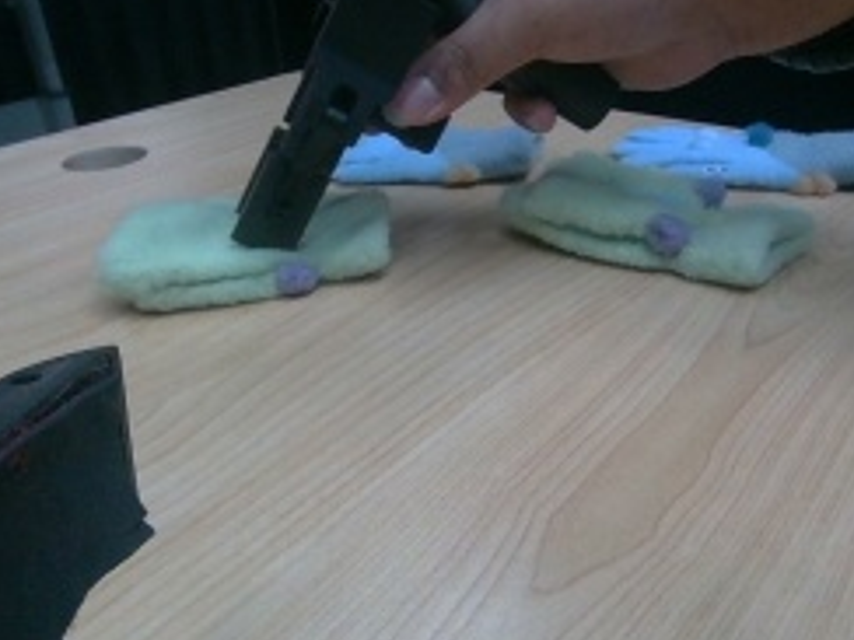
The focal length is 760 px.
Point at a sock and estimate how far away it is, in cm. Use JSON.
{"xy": [173, 260], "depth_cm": 27.9}
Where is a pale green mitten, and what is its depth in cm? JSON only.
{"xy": [610, 211], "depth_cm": 29.8}
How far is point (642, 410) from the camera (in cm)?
22.3
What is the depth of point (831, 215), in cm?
34.4
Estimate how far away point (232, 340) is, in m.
0.265
